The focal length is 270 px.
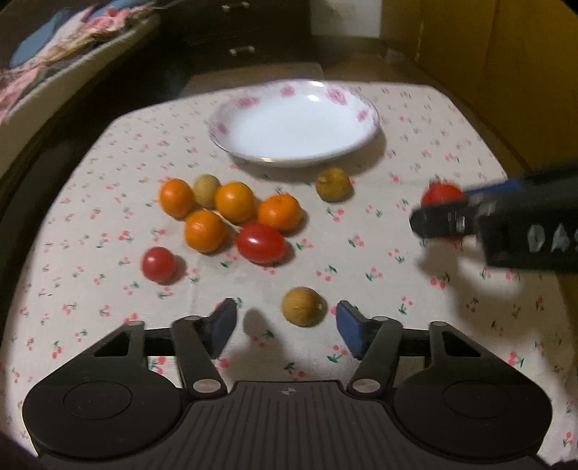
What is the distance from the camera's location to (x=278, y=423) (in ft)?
0.151

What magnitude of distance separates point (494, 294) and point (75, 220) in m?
0.429

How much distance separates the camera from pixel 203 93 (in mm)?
422

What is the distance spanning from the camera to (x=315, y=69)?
457 mm

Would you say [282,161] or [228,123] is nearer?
[282,161]

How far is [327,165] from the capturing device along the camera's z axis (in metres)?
0.261

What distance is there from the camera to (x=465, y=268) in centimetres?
18.8

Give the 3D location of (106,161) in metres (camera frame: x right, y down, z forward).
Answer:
(-0.257, -0.117, 0.304)

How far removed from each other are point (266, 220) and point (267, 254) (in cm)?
2.9

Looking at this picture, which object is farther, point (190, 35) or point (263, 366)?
point (190, 35)

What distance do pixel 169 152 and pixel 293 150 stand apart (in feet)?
0.512

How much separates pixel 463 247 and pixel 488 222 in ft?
0.529

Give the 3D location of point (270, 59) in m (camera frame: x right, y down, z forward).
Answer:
(-0.077, -0.744, 0.907)

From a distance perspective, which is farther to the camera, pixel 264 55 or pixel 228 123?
pixel 264 55

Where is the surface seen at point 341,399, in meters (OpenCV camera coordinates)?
(0.012, 0.036, 0.054)

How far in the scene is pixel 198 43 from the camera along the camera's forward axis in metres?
0.794

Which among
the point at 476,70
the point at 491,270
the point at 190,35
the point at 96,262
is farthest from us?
the point at 190,35

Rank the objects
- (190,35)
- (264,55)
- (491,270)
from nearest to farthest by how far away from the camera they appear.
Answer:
(491,270), (190,35), (264,55)

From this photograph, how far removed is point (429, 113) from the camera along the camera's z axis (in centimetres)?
31.9

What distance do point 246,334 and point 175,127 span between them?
309mm

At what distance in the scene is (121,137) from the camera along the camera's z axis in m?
0.340

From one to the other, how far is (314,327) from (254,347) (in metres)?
0.042

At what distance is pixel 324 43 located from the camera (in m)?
1.146
